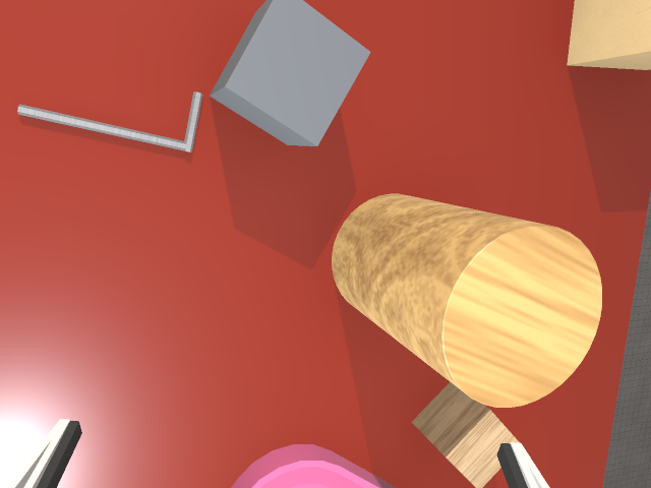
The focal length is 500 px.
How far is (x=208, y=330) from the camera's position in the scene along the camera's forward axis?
21.3 centimetres

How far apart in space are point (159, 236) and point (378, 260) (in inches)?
3.48

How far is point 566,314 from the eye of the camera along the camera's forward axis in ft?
0.532

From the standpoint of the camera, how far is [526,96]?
247 millimetres

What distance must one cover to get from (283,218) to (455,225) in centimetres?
7.8

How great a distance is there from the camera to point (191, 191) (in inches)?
7.83

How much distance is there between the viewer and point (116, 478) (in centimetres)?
21.2

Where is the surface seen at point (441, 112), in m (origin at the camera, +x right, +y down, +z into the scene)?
(0.053, -0.060, 0.232)

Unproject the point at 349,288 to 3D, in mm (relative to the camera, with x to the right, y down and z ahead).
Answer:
(10, 19, 212)

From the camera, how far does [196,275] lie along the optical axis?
0.678 ft

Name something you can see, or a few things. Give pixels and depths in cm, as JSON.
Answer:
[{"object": "hex key", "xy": [122, 130], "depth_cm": 18.2}, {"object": "cube", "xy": [290, 72], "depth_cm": 16.6}, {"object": "cylinder", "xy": [472, 293], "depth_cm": 14.8}]

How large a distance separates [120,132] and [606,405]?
12.14 inches

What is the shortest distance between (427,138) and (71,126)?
0.495ft

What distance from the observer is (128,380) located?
20.5 centimetres

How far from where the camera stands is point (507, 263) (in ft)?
0.492
